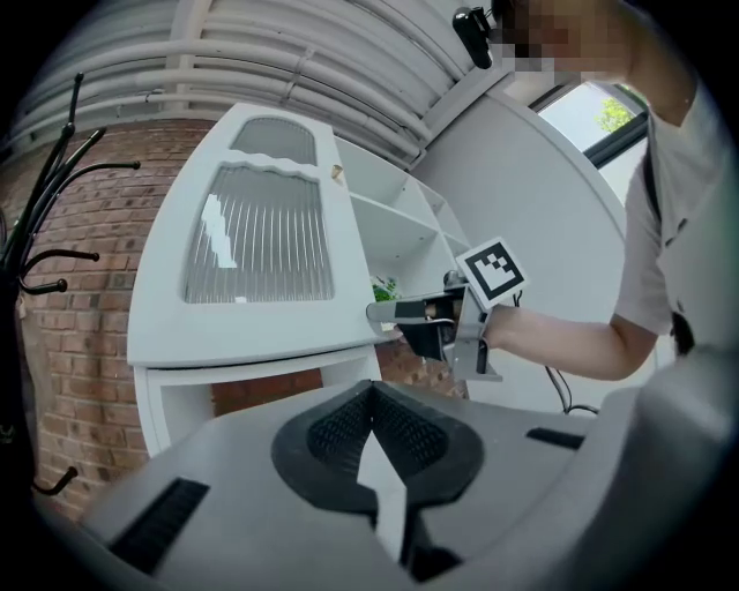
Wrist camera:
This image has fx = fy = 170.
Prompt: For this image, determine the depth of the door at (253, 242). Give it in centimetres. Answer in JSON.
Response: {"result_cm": 19.7}

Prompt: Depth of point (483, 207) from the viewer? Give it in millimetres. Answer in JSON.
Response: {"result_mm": 965}

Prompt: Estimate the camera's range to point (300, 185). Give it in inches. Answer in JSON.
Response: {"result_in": 10.8}

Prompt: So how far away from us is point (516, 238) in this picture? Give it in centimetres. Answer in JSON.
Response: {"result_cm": 81.9}

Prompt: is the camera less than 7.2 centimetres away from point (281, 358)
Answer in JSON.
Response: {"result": false}

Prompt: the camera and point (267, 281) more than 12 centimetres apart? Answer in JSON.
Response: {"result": true}

